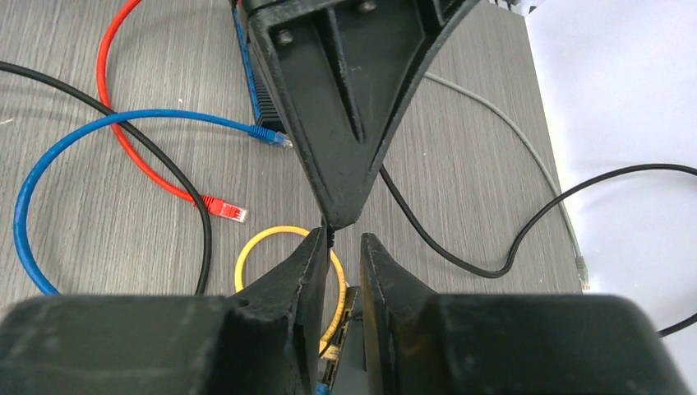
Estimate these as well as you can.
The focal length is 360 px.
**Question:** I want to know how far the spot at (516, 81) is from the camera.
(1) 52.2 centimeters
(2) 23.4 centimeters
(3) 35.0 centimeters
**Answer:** (1)

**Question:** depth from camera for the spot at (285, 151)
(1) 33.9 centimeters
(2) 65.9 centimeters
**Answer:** (1)

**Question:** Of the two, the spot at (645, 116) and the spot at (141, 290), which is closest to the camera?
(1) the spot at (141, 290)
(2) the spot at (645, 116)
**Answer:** (1)

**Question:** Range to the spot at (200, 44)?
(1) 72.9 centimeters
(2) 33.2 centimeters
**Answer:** (2)

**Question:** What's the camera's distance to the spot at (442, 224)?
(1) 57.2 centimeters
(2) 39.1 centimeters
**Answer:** (2)

